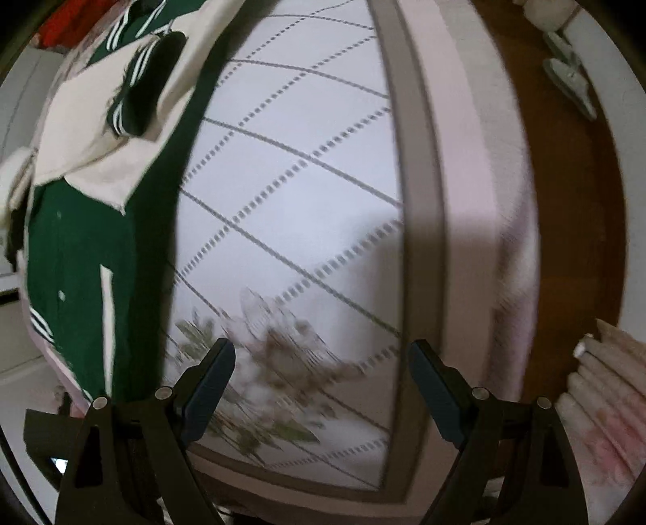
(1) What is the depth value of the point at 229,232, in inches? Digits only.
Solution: 5.7
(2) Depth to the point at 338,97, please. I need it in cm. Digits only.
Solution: 12.3
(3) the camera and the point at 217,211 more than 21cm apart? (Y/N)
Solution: N
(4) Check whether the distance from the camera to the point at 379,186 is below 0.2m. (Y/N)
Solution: Y
